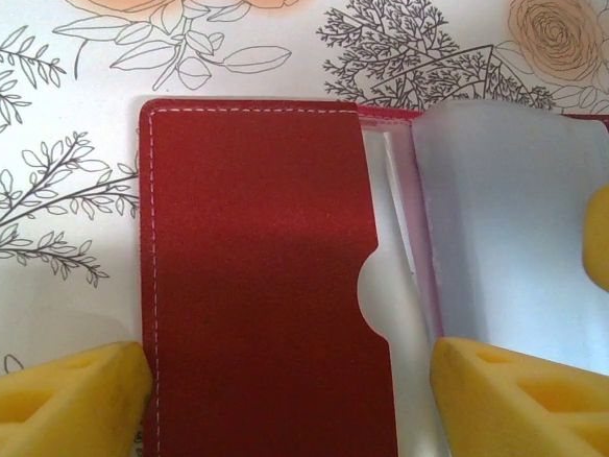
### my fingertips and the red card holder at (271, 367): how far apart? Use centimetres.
0.4 cm.

